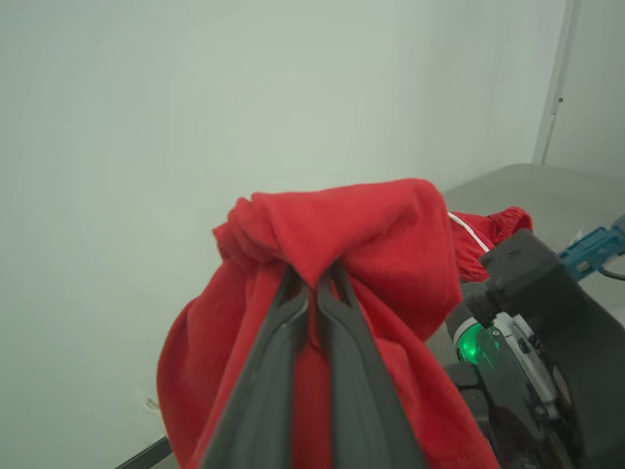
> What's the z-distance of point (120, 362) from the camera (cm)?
51.4
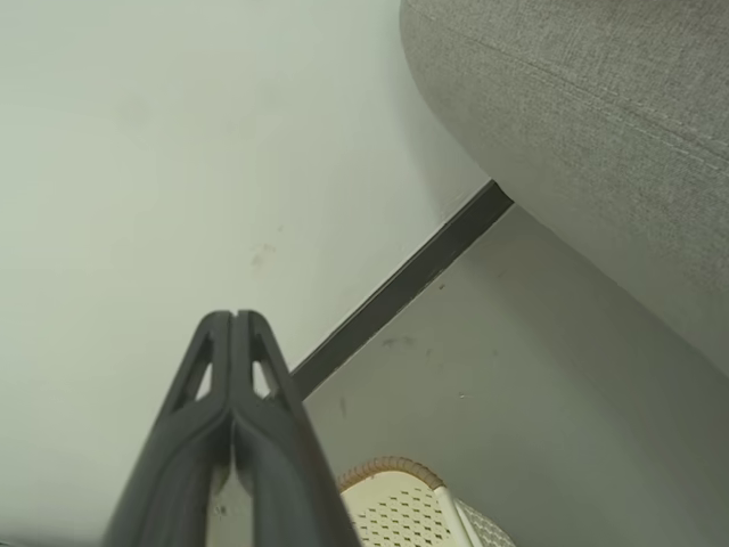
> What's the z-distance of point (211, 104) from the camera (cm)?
54.3
